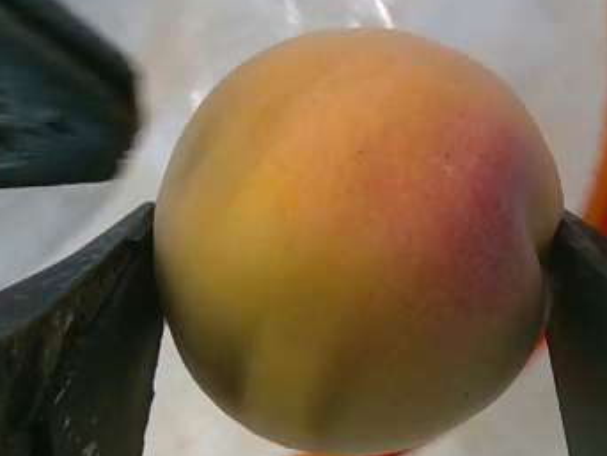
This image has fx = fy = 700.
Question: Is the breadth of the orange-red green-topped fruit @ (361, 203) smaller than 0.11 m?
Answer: Yes.

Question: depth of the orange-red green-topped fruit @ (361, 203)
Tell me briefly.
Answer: In camera coordinates, the orange-red green-topped fruit @ (361, 203) has a depth of 105 mm.

